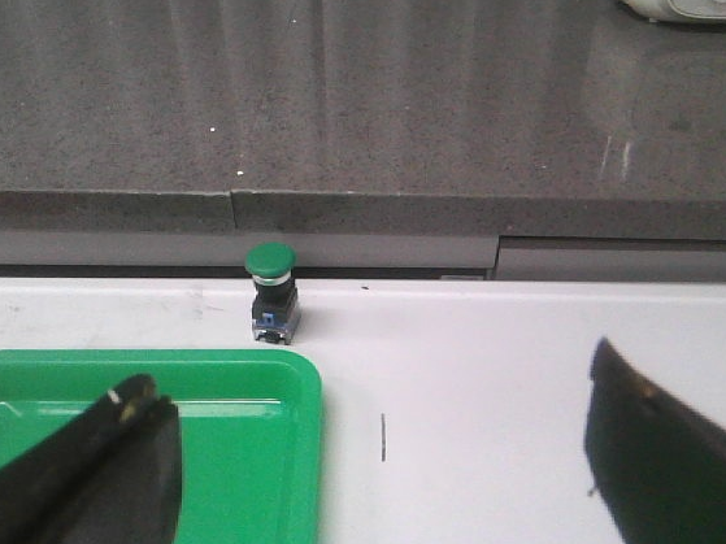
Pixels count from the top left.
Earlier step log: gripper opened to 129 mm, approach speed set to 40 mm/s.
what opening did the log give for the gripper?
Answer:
129 mm
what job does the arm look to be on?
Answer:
Probably picking up a small part
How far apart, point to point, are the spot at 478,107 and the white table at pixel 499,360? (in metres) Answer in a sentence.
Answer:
Between the spot at 478,107 and the white table at pixel 499,360, the distance is 0.279 meters.
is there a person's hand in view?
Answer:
No, there's no hand in the picture.
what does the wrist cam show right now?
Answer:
A white surface with a green tray and a small dark object with a round green top, in front of a dark speckled counter, with blurry dark gripper fingers in the foreground.
